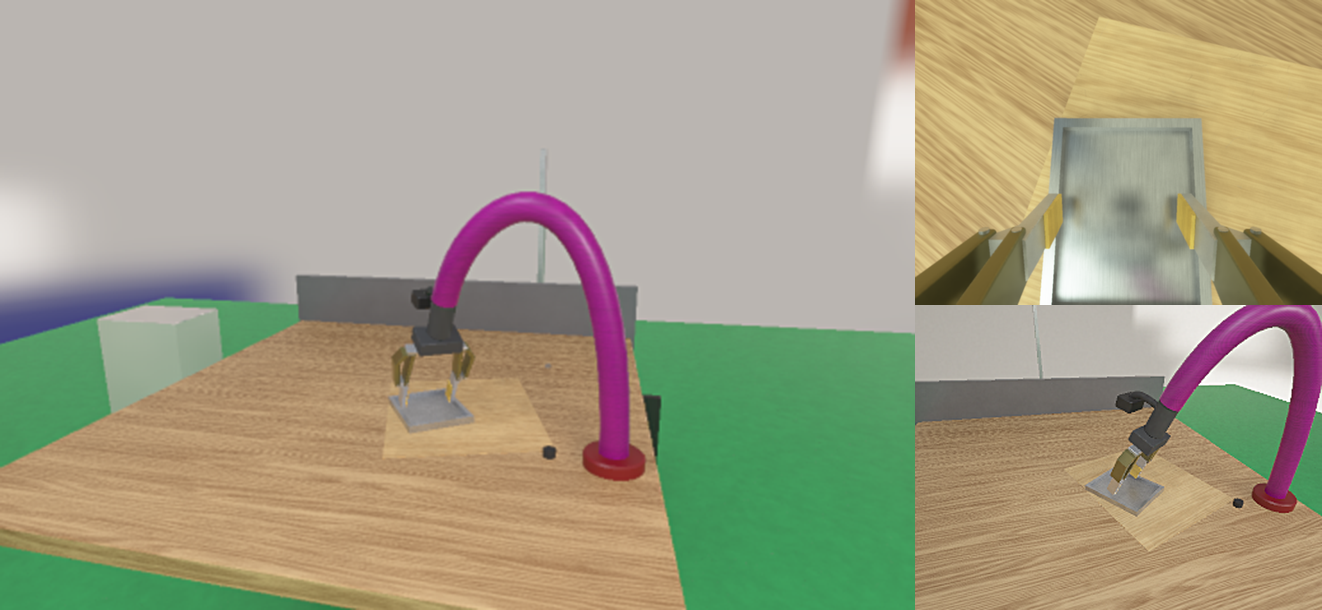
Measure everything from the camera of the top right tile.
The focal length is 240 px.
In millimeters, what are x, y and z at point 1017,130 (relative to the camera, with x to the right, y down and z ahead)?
(-87, -19, 208)

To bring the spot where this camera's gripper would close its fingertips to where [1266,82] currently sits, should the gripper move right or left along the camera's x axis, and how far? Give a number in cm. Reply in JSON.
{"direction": "right", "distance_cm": 12.6}

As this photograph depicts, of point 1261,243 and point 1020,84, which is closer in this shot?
point 1261,243

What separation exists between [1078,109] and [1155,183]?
9.0cm

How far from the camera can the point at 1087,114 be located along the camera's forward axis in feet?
0.684

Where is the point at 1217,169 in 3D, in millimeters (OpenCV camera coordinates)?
(79, 14, 194)

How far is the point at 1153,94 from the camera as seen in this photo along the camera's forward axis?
0.689 feet

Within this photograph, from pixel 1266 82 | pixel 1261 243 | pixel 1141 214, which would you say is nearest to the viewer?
pixel 1261 243

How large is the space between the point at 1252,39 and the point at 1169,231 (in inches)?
7.27

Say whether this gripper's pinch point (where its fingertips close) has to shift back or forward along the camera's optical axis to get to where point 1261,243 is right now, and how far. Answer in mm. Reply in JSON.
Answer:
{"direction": "back", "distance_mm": 66}

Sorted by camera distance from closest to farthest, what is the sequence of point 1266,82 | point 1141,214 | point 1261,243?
point 1261,243 < point 1141,214 < point 1266,82

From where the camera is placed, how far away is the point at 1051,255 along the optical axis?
174mm

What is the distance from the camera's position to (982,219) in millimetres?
194

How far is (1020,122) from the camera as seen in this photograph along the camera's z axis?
21.0cm

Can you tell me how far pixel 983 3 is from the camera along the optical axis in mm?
238

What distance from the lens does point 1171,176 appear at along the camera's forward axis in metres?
0.191

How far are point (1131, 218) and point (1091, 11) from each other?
193 mm

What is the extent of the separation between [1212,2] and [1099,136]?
167mm

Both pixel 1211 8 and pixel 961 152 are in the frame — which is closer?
pixel 961 152

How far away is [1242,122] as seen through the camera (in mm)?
202

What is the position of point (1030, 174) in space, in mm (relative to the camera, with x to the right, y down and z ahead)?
(-73, 18, 200)

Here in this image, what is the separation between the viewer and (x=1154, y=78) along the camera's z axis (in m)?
0.213

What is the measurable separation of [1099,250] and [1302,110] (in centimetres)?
20.0

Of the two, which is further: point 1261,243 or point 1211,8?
point 1211,8

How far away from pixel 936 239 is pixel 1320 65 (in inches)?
13.80

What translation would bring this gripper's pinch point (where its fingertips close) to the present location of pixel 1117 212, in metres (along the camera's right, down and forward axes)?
(-0.002, 0.008, 0.018)

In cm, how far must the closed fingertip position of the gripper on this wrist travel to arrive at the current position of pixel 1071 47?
15.2
